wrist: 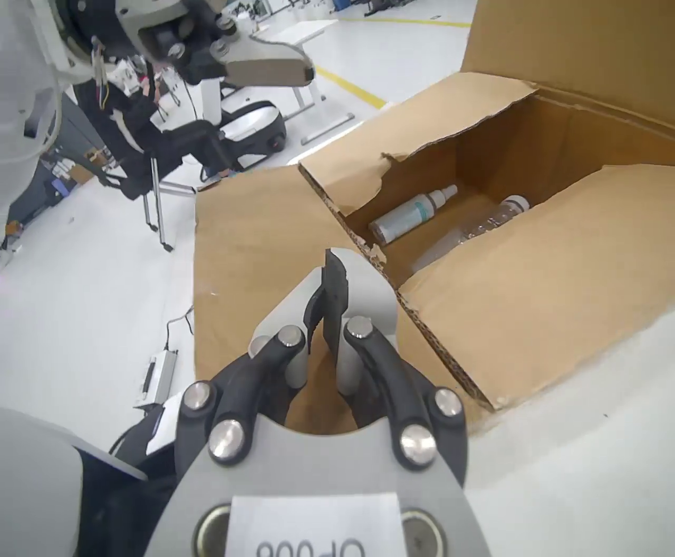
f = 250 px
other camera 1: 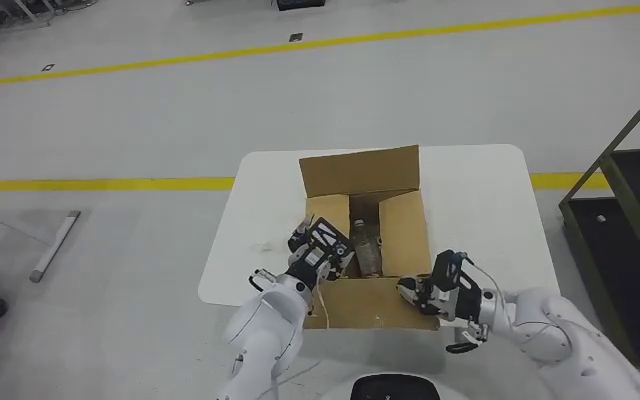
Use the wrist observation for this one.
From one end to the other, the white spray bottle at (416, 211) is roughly six inches.
